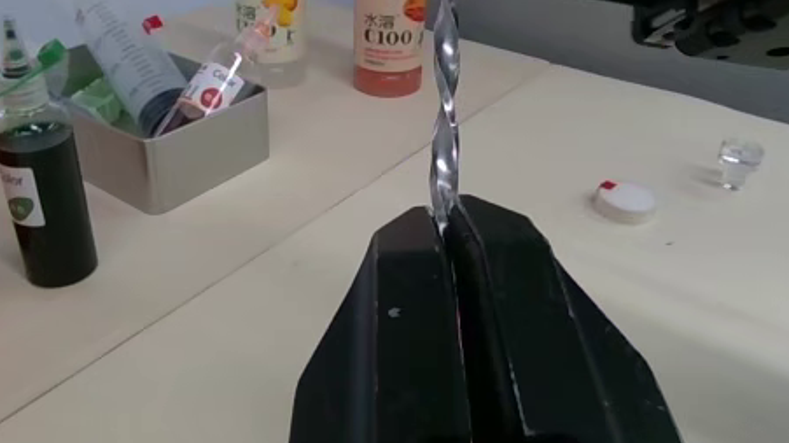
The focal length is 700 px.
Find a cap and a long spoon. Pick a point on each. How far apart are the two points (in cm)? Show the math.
Cap: pixel (625, 202), depth: about 45.1 cm
Long spoon: pixel (448, 4), depth: about 11.1 cm
Offset in the image plane: about 15.9 cm
Depth offset = 45.1 - 11.1 = 34.0 cm
Total distance = sqrt(offset in the image plane^2 + depth offset^2) = sqrt(15.9^2 + 34.0^2) = 37.5 cm
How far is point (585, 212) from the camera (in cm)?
45.8
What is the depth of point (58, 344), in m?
0.342
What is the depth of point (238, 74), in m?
0.458
